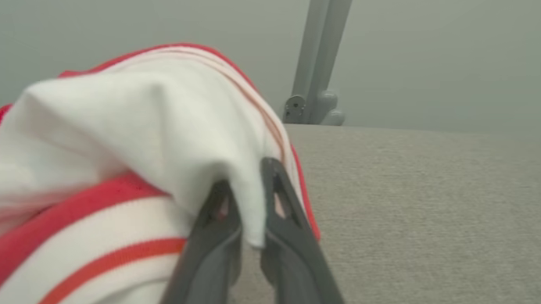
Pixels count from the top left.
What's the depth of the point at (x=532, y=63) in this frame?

It's roughly 72.9 centimetres from the lens.

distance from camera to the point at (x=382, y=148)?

I'd estimate 34.9 centimetres.

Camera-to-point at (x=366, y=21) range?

Depth: 63.3 centimetres.

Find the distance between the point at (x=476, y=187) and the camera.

Maybe 31.7 centimetres.

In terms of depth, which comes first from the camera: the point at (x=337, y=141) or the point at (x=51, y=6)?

The point at (x=337, y=141) is in front.

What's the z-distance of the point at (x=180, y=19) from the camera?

I'd say 56.9 centimetres.

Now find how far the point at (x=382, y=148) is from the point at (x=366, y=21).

Around 35.7 centimetres, point to point.

